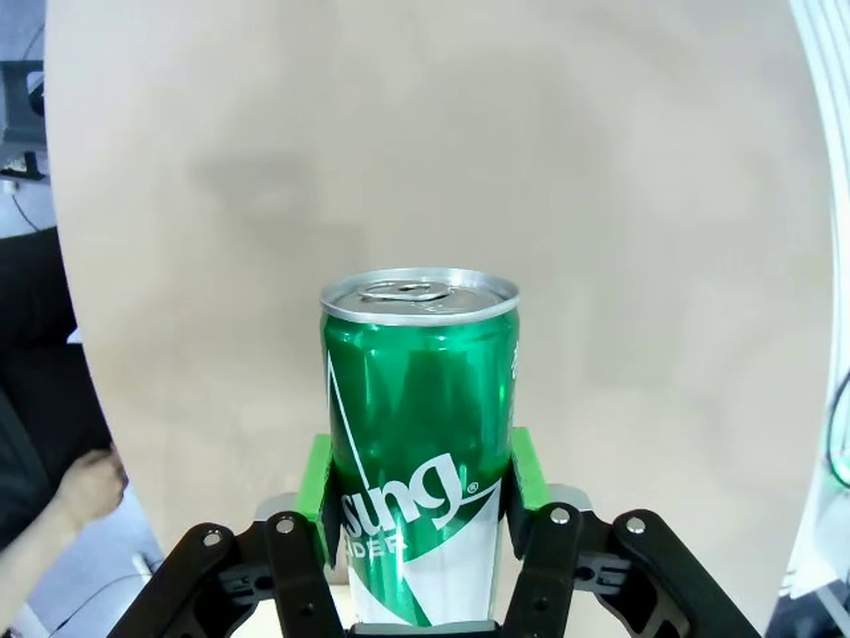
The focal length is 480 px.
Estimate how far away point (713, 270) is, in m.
0.27
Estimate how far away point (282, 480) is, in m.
0.34
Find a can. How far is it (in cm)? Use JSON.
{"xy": [420, 342], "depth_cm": 10.5}
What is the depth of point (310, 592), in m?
0.08
